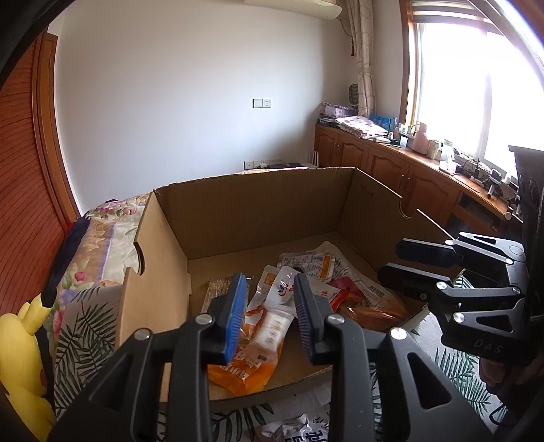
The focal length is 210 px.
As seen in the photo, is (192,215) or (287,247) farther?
(287,247)

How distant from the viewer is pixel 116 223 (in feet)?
2.472

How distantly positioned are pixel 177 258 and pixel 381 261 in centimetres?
28.4

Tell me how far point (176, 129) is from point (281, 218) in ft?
5.354

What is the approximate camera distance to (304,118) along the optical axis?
1.856 metres

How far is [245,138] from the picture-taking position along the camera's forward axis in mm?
1772

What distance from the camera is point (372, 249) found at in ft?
0.952

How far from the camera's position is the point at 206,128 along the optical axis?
159.2cm

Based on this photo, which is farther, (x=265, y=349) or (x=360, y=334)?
(x=265, y=349)

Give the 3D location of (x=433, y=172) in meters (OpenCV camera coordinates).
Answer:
(0.959, -0.312, 0.924)

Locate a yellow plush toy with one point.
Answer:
(23, 367)

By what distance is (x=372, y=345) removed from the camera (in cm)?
6.4

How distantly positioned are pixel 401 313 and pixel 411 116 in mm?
1843

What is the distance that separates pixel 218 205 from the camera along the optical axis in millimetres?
266

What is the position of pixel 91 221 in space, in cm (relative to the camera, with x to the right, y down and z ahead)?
(-85.0, -2.0, 72.4)

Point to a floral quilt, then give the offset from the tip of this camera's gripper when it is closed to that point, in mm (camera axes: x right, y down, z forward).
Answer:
[98,238], offset (-699, 18, 506)

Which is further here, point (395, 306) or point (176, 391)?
point (395, 306)

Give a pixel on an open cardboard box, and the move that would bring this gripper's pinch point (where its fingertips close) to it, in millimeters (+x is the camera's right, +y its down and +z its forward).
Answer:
[257,204], offset (-17, -64, 154)

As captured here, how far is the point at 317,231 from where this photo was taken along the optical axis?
35.0cm

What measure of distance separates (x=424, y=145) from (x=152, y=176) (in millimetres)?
2230
